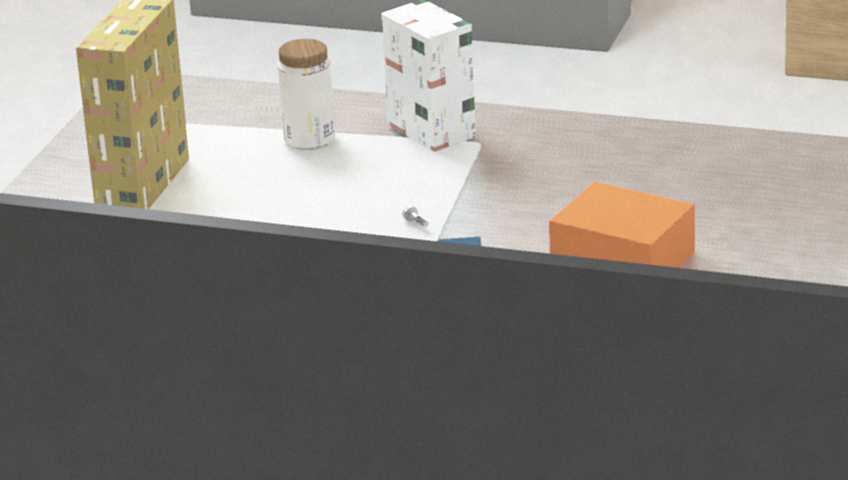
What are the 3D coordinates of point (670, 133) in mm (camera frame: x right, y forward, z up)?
(305, 3329, 132)

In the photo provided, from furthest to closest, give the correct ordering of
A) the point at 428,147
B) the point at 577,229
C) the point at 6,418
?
the point at 428,147 → the point at 577,229 → the point at 6,418

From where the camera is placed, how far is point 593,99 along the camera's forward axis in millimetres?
4934

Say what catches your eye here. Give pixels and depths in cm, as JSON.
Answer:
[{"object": "bolt", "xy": [413, 215], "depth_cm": 313.8}, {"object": "jar", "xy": [306, 94], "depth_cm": 328.6}]

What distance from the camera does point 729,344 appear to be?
7.989 ft

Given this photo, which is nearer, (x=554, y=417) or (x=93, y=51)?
(x=554, y=417)

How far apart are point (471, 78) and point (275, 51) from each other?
1.93 m

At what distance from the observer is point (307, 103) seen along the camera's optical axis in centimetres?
329.2

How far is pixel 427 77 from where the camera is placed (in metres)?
3.26

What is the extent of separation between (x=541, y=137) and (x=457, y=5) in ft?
6.08

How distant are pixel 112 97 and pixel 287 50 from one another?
26.4 centimetres

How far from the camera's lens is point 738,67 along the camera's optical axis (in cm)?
502.5

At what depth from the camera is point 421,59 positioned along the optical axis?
10.704 ft

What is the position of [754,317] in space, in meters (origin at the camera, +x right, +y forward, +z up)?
(0.296, 2.414, -0.069)

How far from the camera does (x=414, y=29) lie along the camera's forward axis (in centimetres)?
325.8

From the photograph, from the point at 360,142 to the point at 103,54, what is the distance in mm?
390

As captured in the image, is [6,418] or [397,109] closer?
[6,418]

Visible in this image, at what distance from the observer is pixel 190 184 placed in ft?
10.70
